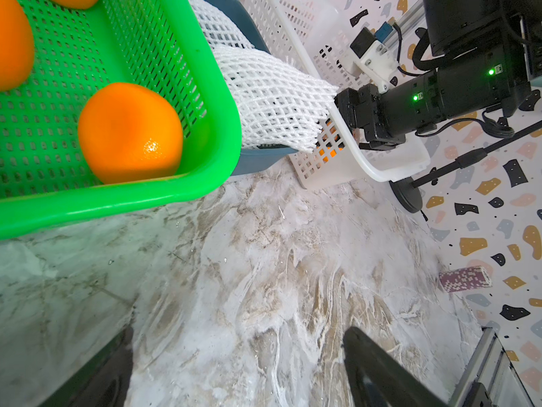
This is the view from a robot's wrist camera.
<question>Of the two objects the white basket near x=339, y=163 and the bare orange near x=129, y=123, which is at the greater distance from the gripper's fingertips? Answer in JSON.</question>
<answer>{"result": "white basket"}</answer>
<question>fingertips to the left of the green basket near x=138, y=41? Answer in JSON.</question>
<answer>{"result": false}</answer>
<question>In the image, is the white basket near x=339, y=163 down or up with respect to the green basket near x=138, y=41? Answer in JSON.</question>
<answer>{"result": "down"}</answer>
